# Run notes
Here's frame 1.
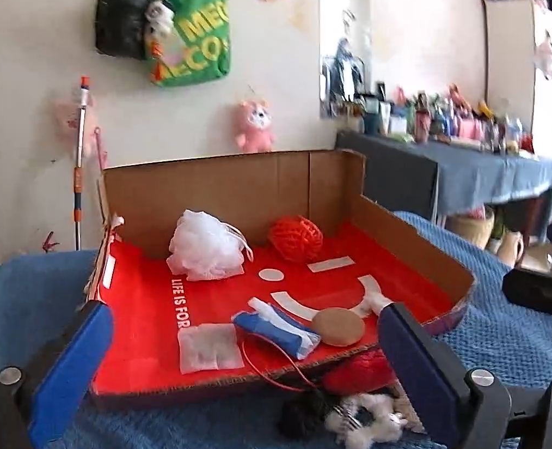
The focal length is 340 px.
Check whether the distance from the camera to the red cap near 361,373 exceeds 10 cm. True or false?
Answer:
true
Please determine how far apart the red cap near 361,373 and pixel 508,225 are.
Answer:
198.9 cm
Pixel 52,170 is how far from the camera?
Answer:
118.5 cm
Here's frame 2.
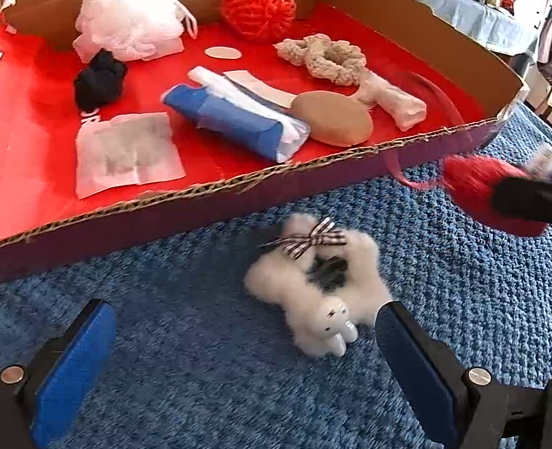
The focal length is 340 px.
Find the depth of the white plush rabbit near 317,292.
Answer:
12.8 cm
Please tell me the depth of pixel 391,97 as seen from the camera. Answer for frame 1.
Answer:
162.9 cm
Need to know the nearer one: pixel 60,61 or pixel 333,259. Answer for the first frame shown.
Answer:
pixel 333,259
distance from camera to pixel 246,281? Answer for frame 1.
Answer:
40.9 cm
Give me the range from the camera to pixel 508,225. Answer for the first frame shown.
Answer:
168.7 cm
